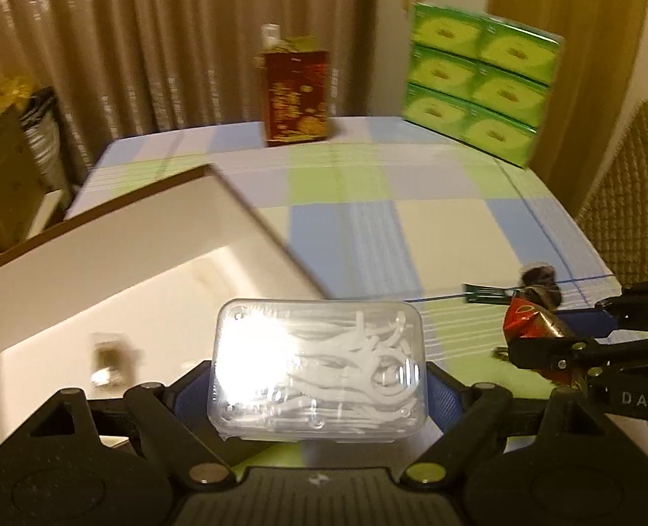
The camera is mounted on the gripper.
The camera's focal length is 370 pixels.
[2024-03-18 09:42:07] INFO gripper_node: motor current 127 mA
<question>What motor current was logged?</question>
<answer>The logged motor current was 127 mA.</answer>
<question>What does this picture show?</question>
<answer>A black gripper is at a clear box of white items over a checked tablecloth, with an open white box, a red box and stacked green packs nearby.</answer>
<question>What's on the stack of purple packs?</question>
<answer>The stacked packs are green, not purple.</answer>
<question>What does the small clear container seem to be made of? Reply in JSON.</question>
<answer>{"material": "plastic"}</answer>
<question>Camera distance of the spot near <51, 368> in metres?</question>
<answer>0.303 m</answer>
